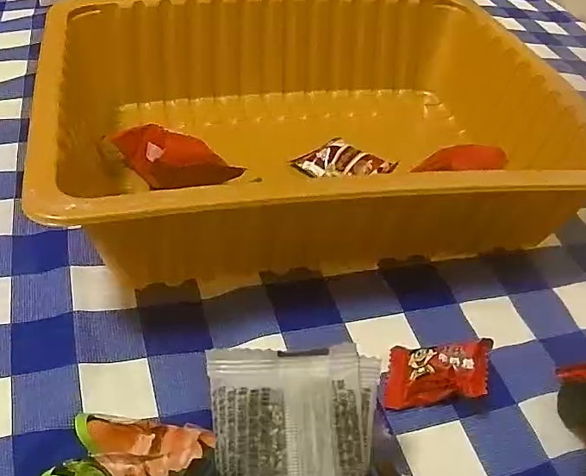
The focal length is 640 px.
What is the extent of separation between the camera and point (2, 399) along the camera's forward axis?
216 millimetres

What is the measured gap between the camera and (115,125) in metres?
0.360

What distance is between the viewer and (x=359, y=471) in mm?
143

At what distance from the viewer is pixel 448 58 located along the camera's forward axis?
0.408 meters

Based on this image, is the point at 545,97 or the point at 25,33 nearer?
the point at 545,97

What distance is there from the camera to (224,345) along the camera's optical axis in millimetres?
249

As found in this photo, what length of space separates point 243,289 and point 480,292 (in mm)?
108

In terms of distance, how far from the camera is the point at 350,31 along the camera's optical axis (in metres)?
0.394

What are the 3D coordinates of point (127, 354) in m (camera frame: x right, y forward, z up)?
(-0.065, 0.241, -0.044)

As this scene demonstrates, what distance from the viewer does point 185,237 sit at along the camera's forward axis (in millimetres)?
241

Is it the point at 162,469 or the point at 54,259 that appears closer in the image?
the point at 162,469

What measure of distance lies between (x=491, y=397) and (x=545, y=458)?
33 millimetres

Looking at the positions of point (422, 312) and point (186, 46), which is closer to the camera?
point (422, 312)

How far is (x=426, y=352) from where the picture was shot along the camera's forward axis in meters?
0.238

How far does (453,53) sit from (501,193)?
0.574 ft

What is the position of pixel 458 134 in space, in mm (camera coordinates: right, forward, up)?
(102, 390, 66)

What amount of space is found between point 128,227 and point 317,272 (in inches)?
3.61

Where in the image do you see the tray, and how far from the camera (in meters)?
(339, 256), 0.280 meters
